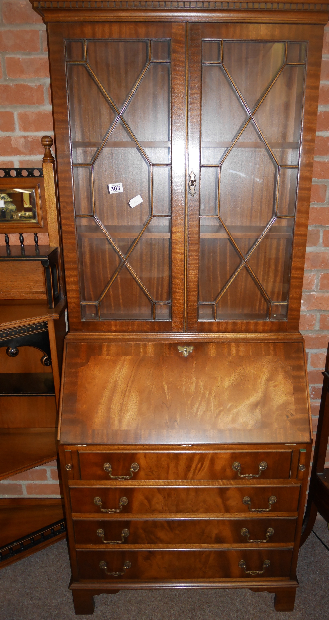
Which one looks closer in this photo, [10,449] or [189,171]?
[189,171]

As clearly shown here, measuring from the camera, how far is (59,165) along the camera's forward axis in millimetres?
1299

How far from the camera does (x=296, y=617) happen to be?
60.5 inches

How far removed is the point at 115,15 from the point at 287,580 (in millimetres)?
2053

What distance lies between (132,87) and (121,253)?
536 millimetres

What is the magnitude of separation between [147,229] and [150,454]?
2.57 feet

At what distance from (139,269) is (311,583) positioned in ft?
4.90

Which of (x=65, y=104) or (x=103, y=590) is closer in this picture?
(x=65, y=104)

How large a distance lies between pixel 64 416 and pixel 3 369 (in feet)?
1.88

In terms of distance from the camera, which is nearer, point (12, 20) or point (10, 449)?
point (12, 20)

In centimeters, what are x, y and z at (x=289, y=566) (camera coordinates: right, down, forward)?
(48, 98, 151)

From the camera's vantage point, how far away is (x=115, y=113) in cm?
130

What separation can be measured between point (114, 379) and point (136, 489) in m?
0.39

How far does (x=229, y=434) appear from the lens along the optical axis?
1.34 metres

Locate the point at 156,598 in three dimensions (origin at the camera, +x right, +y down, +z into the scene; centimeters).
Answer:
(-3, 117, 161)

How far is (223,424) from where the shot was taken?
4.45 ft

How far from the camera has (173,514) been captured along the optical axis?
1435 millimetres

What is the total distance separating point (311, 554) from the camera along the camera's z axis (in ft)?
5.88

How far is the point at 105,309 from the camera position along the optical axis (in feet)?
4.87

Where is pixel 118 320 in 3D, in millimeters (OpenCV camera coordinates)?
(-168, 38, 1458)

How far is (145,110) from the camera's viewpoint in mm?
1299
